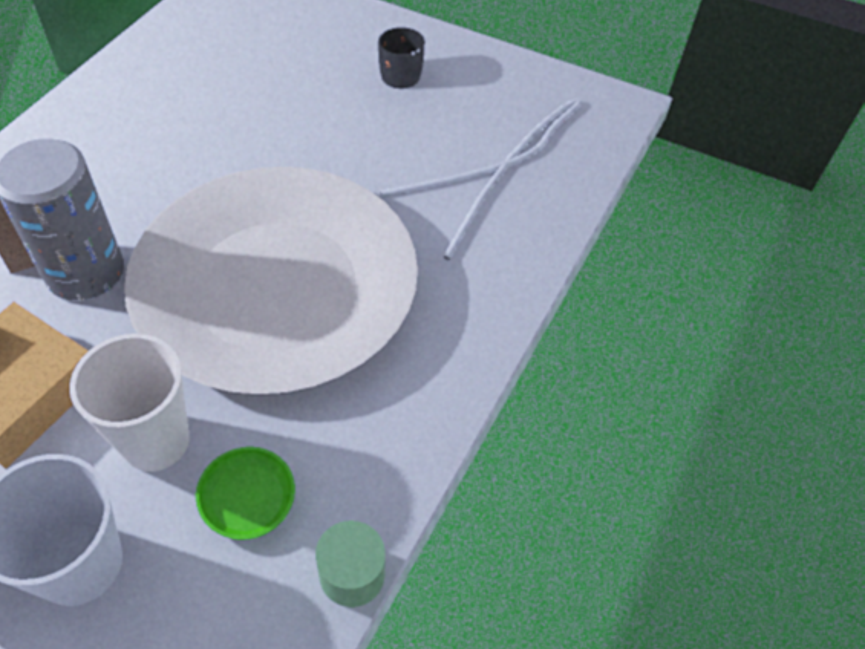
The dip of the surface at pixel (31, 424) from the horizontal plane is 90 degrees.
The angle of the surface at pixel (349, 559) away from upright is 90 degrees.
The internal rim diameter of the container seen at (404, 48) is 4.2cm.
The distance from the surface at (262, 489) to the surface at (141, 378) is 11.5cm.
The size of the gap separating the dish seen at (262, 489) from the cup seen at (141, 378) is 2.4cm.
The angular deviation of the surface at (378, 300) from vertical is 66 degrees.
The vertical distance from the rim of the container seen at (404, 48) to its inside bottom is 3.7cm.
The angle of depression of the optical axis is 54 degrees.
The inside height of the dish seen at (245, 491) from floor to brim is 1.0cm.
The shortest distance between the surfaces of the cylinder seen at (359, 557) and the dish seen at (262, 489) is 3.5cm.
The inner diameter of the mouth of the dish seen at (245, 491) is 6.3cm.
